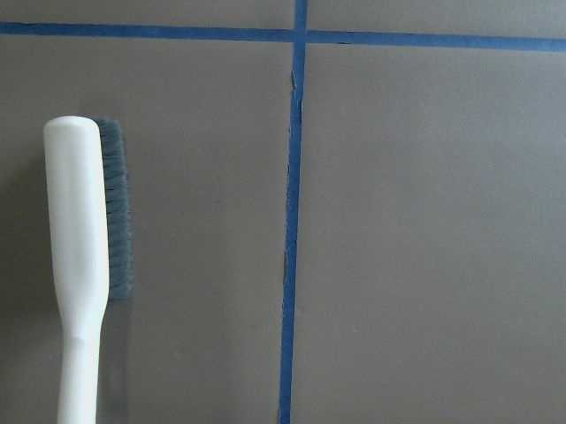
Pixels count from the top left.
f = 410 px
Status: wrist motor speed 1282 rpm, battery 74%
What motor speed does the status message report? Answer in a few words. 1282 rpm
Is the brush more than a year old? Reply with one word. Unknown
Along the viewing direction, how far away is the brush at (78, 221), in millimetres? It's about 287 mm away.
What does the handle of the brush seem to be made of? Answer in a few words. Smooth plastic
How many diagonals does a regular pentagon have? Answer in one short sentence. A regular pentagon has five diagonals.
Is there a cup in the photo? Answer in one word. No
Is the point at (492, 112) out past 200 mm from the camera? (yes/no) yes
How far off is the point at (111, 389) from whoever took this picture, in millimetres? It's roughly 353 mm from the lens.
